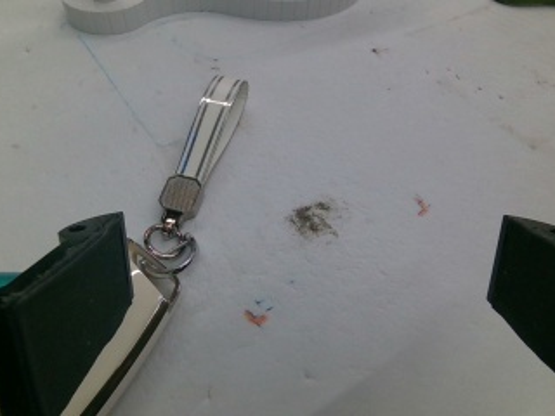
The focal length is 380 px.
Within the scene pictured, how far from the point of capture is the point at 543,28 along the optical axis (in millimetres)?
311

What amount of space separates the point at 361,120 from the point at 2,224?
19.1 cm

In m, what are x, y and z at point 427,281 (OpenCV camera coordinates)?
(0.065, 0.032, 0.165)

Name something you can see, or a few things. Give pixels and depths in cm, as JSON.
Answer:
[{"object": "silver strap keychain", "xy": [210, 122], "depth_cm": 18.7}, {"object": "shiny metal fob", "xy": [137, 333], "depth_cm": 13.0}]

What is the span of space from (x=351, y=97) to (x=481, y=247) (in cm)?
11.6

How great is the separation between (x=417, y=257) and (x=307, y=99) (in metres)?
0.116

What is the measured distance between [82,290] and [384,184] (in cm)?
15.6

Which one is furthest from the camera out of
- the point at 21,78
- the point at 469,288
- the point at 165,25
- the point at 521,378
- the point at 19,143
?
the point at 165,25

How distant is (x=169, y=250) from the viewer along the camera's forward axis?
0.161m

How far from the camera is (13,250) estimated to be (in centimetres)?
15.8

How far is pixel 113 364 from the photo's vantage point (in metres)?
0.123

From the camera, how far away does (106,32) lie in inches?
10.02

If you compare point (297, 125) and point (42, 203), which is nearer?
point (42, 203)

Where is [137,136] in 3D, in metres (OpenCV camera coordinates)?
(-0.075, -0.039, 0.202)

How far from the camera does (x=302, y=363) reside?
141 mm

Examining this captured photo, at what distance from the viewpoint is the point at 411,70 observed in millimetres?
259

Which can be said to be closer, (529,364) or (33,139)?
(529,364)

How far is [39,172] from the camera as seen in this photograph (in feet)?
0.600
